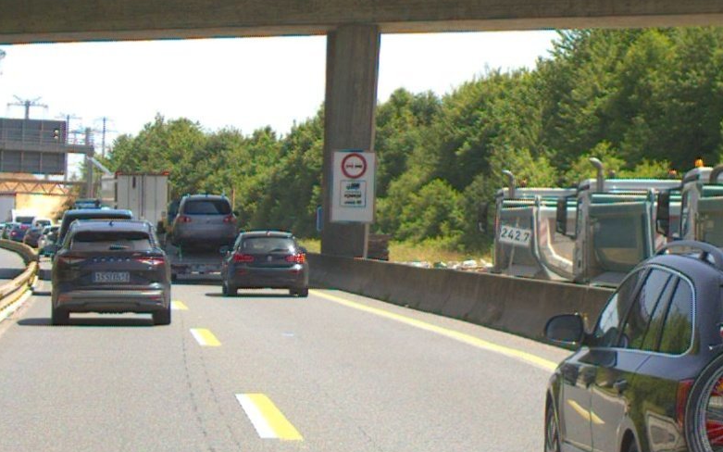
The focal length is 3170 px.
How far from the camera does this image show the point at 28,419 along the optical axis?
24.2 meters

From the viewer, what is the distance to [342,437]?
22.5m

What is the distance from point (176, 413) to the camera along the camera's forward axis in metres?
25.3

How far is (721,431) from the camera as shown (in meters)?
12.8
